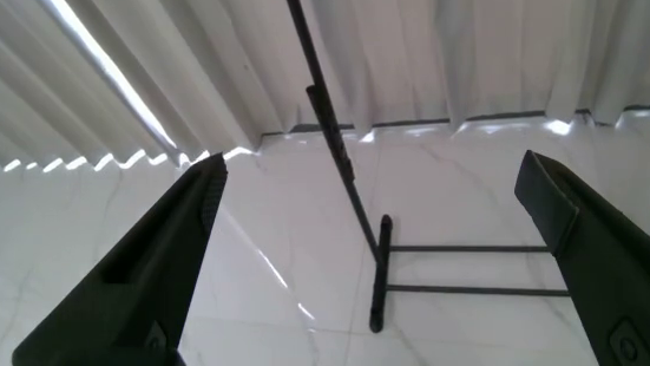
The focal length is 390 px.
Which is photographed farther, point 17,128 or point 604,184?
point 17,128

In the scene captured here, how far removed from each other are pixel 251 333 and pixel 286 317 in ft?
0.41

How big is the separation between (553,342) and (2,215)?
2.58m

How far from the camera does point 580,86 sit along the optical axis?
131.2cm

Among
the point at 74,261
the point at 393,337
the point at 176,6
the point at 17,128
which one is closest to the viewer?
the point at 393,337

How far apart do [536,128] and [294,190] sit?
100.9 cm

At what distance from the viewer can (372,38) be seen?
1.42m

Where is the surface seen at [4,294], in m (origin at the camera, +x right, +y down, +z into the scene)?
(-1.401, 0.488, 1.727)

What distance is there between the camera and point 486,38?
4.401 feet

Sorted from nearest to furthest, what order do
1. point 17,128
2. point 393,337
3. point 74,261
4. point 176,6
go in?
1. point 393,337
2. point 176,6
3. point 74,261
4. point 17,128

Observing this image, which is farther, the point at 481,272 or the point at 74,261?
the point at 74,261

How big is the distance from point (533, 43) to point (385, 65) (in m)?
0.54

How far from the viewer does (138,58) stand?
152.7 centimetres

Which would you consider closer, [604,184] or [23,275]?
[604,184]

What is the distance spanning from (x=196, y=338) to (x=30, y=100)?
1.43 metres

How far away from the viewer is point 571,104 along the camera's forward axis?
4.486 feet

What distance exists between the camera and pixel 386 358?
1094mm

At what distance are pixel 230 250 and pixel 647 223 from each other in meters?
1.42

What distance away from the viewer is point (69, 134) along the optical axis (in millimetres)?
2004

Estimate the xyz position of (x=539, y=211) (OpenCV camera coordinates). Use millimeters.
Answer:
(119, 16, 207)

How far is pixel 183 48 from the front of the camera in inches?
58.11

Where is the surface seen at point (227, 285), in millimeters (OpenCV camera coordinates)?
(-358, 376, 1427)

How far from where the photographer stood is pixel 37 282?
1717 millimetres
